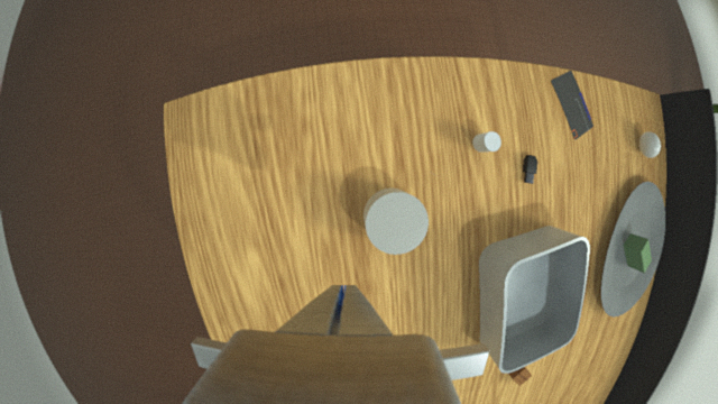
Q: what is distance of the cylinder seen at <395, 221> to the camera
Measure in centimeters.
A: roughly 23.2 cm
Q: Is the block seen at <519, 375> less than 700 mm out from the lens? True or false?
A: true
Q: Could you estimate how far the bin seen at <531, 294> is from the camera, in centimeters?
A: roughly 29.1 cm
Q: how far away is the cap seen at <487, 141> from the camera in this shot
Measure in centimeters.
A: roughly 23.8 cm
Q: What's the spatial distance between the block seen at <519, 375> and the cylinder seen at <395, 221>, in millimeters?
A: roughly 339 mm
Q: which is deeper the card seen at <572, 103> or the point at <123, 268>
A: the point at <123, 268>
